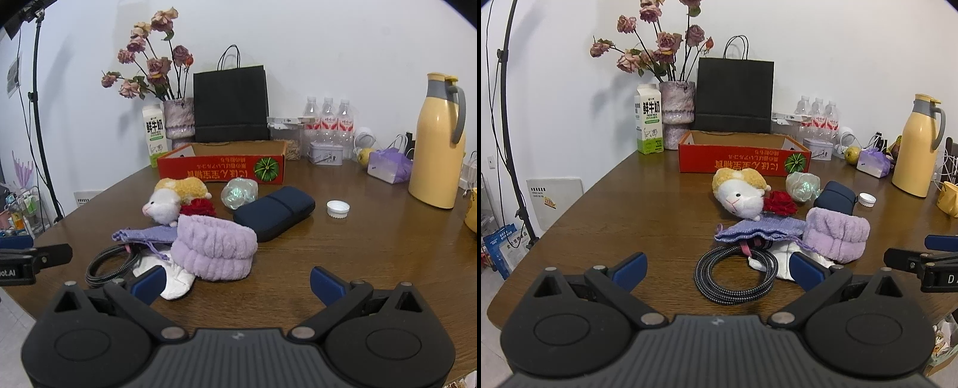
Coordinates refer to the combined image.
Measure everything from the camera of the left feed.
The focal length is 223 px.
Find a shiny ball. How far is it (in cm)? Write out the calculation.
Position in the image: (240, 193)
Edges: (221, 200), (257, 183)
Apparent size = sqrt((257 - 221)^2 + (200 - 183)^2) = 40 px
True size ≈ 6.6 cm
Distance = focal length * true size / apparent size = 223 * 6.6 / 40 = 36.8 cm
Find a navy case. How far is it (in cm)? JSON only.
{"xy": [274, 212], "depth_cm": 32.3}
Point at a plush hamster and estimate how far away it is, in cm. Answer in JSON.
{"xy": [176, 198], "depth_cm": 35.6}
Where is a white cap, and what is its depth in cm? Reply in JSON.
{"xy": [337, 208], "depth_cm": 35.4}
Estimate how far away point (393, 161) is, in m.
0.482
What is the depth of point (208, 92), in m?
0.664
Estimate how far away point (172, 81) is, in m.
0.718
